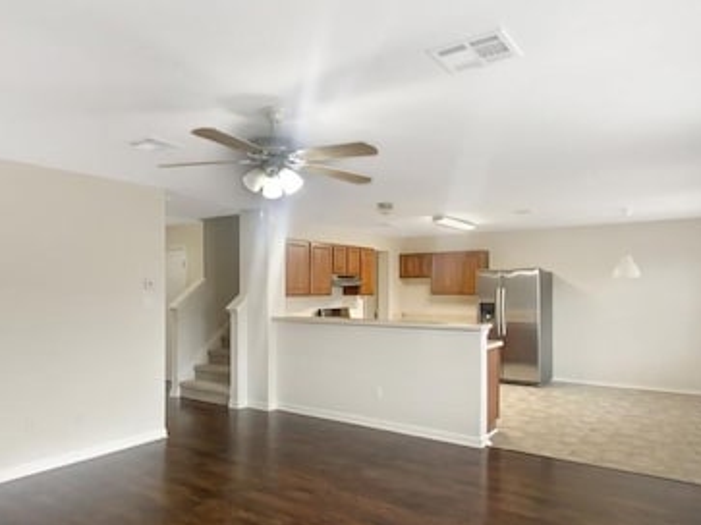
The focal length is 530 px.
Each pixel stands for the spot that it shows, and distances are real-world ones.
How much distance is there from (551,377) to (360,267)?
3.38 meters

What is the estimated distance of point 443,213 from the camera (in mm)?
7006

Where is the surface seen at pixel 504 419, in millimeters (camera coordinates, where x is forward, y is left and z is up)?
(6106, -1645, -1741)

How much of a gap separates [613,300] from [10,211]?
8003 millimetres

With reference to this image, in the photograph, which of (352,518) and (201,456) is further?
(201,456)

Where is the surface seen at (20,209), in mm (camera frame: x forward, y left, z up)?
(3811, 2614, 419)

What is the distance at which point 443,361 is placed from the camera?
17.3 feet

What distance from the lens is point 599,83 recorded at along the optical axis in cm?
271

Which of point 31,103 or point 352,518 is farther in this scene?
point 352,518

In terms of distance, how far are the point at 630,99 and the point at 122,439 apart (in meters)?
4.62

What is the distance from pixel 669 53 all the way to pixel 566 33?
54 centimetres

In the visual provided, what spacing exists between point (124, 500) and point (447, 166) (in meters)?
3.48

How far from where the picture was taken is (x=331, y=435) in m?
5.25

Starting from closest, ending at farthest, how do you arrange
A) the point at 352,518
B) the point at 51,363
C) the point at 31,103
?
the point at 31,103, the point at 352,518, the point at 51,363

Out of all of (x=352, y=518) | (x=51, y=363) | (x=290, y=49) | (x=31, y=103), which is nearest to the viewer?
(x=290, y=49)

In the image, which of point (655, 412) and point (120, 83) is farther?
point (655, 412)

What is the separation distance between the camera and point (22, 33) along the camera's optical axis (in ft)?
6.22

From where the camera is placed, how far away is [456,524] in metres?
3.38

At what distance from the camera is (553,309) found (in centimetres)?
877

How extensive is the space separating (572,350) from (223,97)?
758 cm

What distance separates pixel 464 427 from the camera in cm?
514

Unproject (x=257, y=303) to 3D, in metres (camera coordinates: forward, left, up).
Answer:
(6.35, 1.18, -0.51)

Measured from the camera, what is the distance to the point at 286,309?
23.9ft
